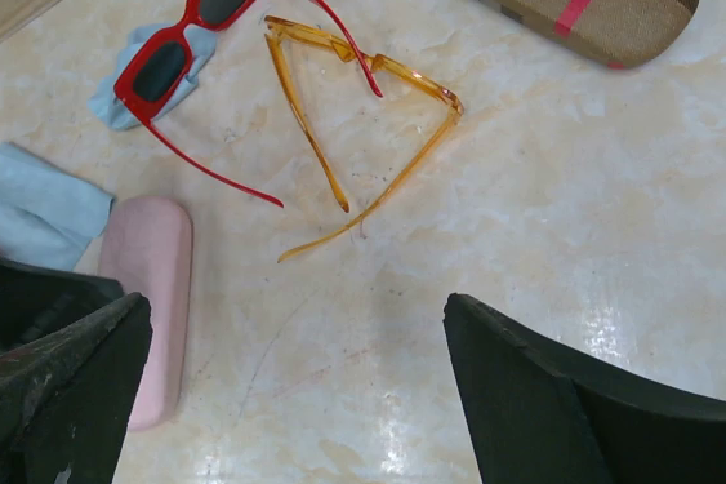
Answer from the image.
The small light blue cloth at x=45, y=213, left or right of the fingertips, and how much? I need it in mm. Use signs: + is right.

-217

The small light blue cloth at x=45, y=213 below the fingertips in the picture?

No.

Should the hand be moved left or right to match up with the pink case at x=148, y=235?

left

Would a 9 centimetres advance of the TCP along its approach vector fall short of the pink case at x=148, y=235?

Yes.

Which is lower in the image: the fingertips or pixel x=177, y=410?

Pixel x=177, y=410.

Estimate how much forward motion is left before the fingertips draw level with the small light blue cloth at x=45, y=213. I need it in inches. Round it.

8

